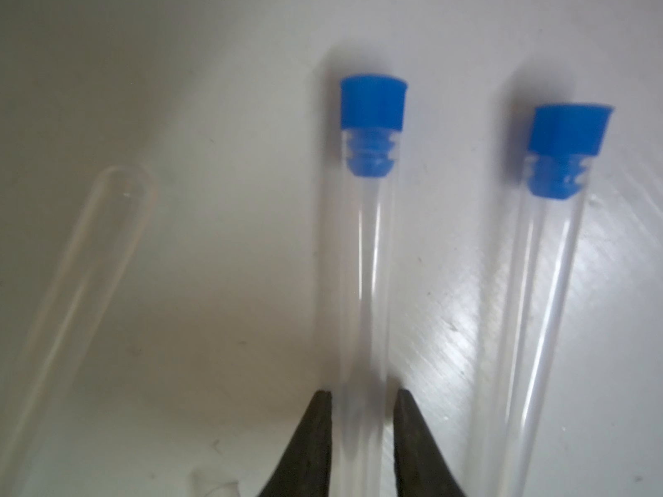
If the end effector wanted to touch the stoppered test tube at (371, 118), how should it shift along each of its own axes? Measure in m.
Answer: right by 0.002, then up by 0.084, then forward by 0.012
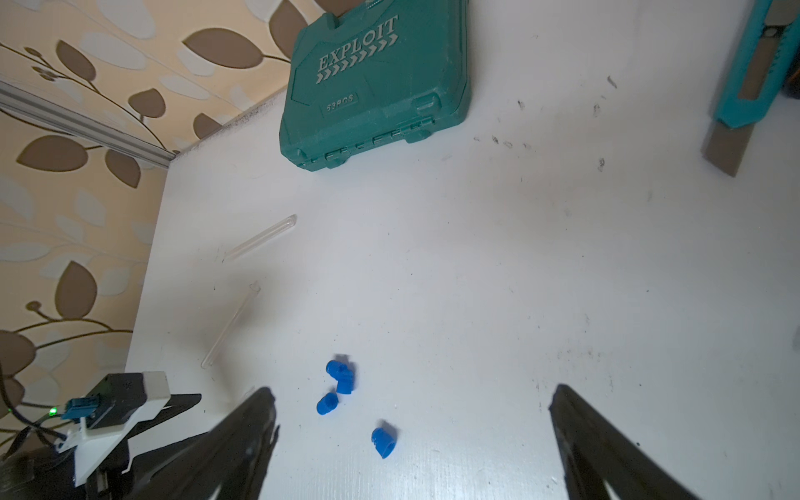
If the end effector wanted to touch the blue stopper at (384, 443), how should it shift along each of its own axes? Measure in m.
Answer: left by 0.021, then down by 0.181, then forward by 0.093
